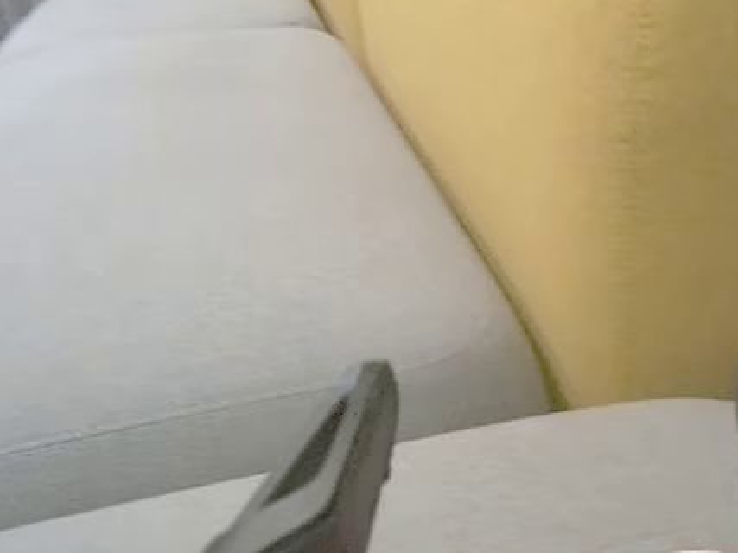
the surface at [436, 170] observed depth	979 millimetres.
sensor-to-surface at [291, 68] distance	1204 millimetres.
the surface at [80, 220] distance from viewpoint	753 millimetres.
